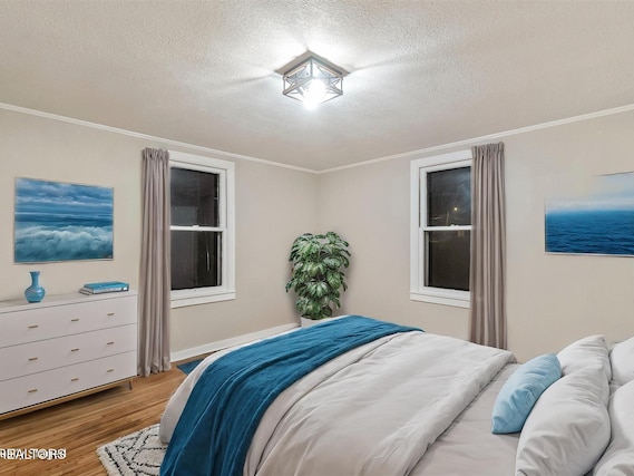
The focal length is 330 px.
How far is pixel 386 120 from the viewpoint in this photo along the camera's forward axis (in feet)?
10.3

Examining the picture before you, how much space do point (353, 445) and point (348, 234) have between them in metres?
3.80

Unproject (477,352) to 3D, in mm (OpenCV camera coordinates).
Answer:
(1029, 735, 2130)

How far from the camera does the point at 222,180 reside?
433 cm

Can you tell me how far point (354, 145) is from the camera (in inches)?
155

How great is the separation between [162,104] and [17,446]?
2666 millimetres

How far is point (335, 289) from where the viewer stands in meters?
4.72

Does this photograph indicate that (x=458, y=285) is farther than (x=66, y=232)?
Yes

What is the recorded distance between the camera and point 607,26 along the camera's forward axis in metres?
1.72

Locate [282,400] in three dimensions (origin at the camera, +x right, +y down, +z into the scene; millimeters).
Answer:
(-160, 757, 1558)

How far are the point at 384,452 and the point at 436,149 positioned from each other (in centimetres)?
353

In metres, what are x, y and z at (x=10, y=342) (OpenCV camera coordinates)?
(-2.28, 0.78, 2.52)

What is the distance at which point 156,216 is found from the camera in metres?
3.61

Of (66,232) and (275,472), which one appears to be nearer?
(275,472)

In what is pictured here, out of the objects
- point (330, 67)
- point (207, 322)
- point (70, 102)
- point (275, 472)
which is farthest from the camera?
point (207, 322)

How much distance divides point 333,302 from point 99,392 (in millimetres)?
2938

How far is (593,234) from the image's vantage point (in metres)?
2.94

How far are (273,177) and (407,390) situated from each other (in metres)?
3.71

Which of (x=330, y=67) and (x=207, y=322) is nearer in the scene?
(x=330, y=67)

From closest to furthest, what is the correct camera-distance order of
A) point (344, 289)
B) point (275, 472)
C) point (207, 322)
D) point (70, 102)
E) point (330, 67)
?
point (275, 472), point (330, 67), point (70, 102), point (207, 322), point (344, 289)

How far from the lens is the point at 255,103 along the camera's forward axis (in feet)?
8.95

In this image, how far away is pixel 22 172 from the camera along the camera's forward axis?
2.88 meters

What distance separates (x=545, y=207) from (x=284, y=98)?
8.70 feet
